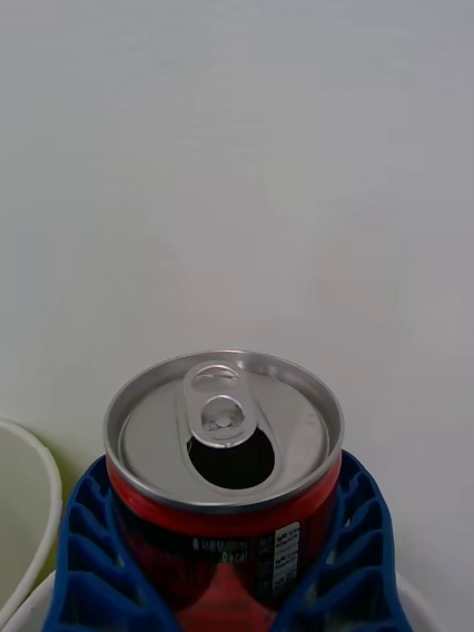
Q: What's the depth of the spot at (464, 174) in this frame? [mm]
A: 175
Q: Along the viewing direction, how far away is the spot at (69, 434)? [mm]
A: 285
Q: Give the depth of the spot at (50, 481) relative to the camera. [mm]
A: 260
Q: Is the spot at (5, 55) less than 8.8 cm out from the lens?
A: No
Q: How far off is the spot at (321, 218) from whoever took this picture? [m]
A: 0.192
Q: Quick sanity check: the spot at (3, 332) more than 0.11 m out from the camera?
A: Yes
